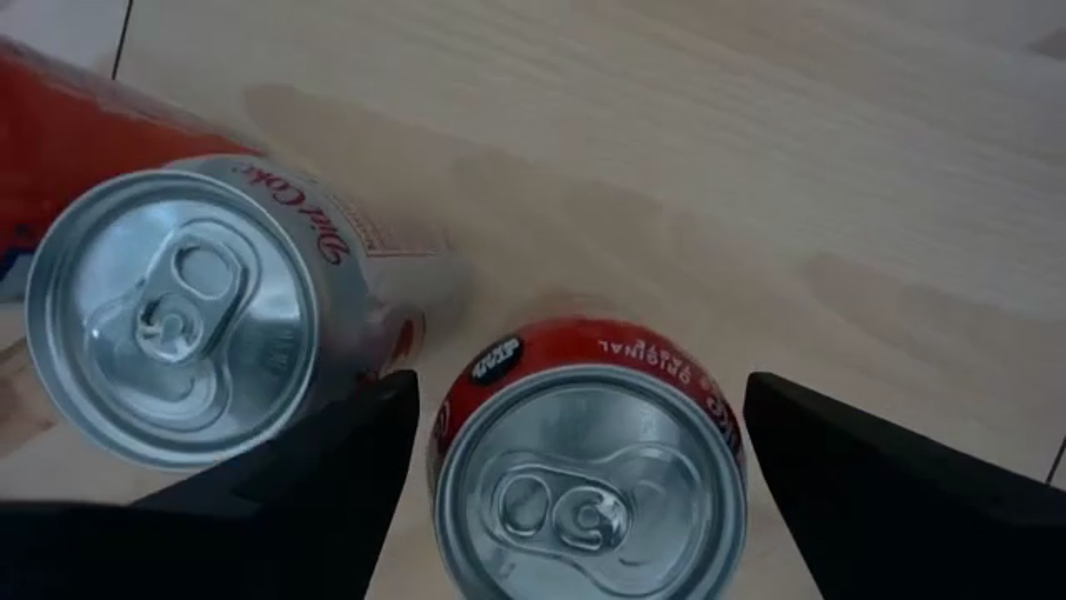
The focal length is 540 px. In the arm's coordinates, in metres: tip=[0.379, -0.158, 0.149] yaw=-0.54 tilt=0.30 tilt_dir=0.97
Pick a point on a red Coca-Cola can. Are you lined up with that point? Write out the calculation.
Red Coca-Cola can: at (587, 477)
Going straight down, the gripper lands at: (586, 399)
Gap right in the picture ≈ -0.001 m
Gap up in the picture ≈ -0.010 m
Picture right, in the arm's axes = (cos(yaw), sin(yaw)) = (cos(-0.54), sin(-0.54)) = (0.858, -0.514)
Picture up, in the arm's axes = (-sin(yaw), cos(yaw)) = (0.514, 0.858)
Move = gap right × picture right + gap up × picture up = -0.001 × (0.858, -0.514) + (-0.010) × (0.514, 0.858) = (-0.006, -0.008) m
Goal = tip + move = (0.379, -0.158) + (-0.006, -0.008) = (0.373, -0.166) m
Distance to move = √((-0.006)² + (-0.008)²) = 0.010 m
Lined up (within 0.02 m)? 0.010 < 0.02, so yes
